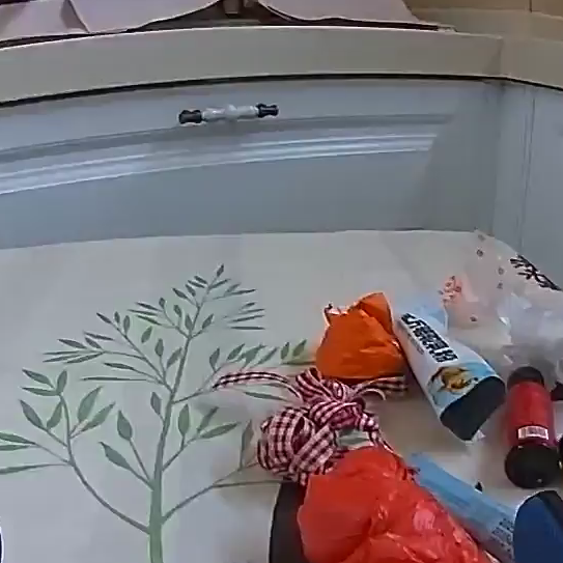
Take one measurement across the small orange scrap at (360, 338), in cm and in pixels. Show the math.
True size: about 3.7 cm
Endpoints: (323, 336), (399, 341)
Size in pixels = sqrt((399 - 323)^2 + (341 - 336)^2) = 76 px
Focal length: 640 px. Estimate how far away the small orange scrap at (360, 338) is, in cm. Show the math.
Depth = focal length * true size / size in pixels = 640 * 3.7 / 76 = 31.2 cm
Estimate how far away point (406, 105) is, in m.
0.789
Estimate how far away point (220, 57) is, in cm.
67.7
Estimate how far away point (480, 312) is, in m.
0.370
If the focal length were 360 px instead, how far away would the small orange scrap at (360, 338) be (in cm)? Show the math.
Depth = focal length * true size / size in pixels = 360 * 3.7 / 76 = 17.5 cm
